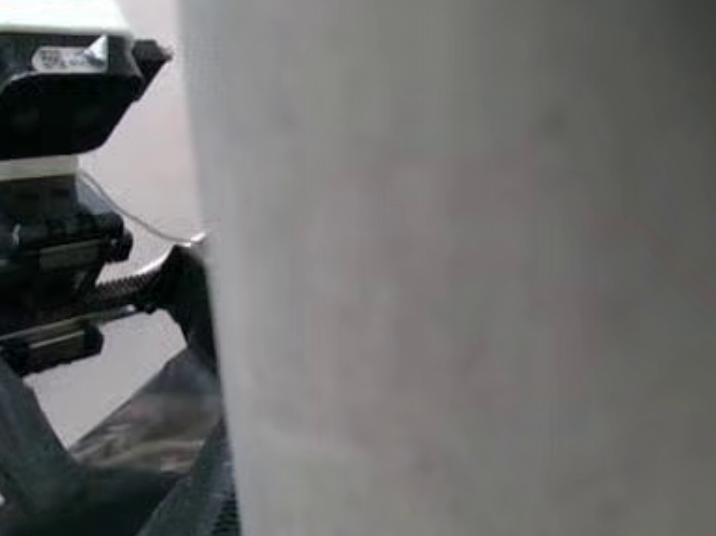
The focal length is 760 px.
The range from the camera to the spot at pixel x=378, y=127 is 1.9 inches.
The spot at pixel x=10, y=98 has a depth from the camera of 8.3 inches.
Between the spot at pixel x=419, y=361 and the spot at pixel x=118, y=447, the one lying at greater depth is the spot at pixel x=118, y=447.
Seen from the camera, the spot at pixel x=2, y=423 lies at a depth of 7.5 inches.
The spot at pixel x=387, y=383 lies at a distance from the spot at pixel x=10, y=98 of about 7.6 inches.
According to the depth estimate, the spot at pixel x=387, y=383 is 2.1 inches from the camera.
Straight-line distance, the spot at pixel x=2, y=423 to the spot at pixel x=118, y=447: 3.7 inches.
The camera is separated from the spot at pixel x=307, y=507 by 2.4 inches.
